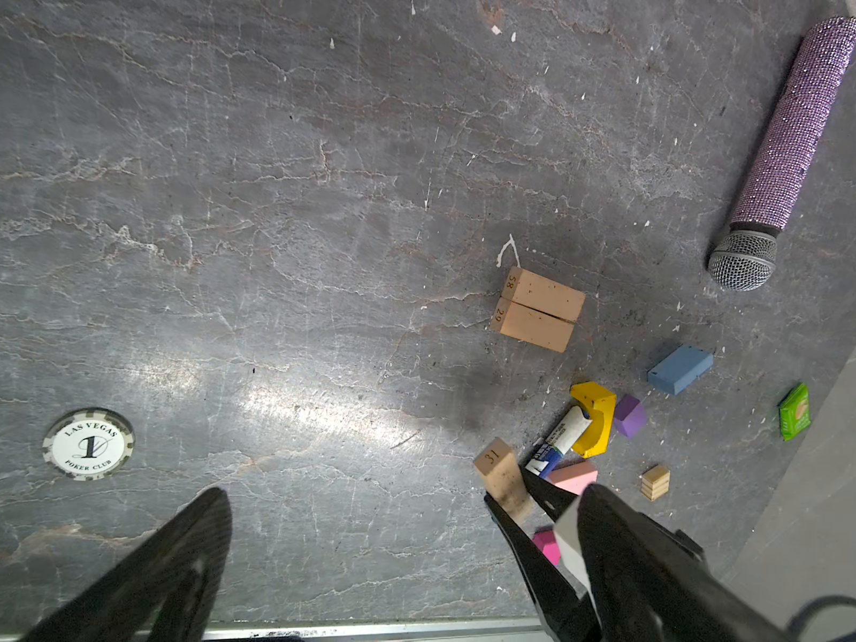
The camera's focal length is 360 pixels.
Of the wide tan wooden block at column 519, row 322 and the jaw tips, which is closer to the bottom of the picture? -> The jaw tips.
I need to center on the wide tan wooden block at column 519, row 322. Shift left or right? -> Right.
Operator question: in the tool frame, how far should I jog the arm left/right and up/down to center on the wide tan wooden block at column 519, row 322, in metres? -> 0.09 m to the right and 0.05 m down.
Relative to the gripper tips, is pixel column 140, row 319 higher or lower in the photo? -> Higher.
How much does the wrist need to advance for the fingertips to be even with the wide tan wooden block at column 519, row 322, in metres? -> 0.18 m.
